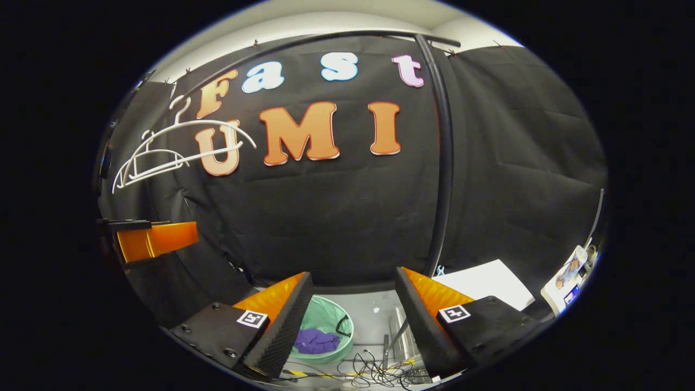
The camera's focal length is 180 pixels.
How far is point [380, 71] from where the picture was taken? 0.658 metres
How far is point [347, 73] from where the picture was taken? 0.664 metres
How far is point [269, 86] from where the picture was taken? 0.648 metres
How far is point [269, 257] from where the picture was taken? 1.007 metres
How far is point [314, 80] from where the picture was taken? 0.668 metres
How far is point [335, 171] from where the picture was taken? 0.836 metres
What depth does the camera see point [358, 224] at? 0.955 metres
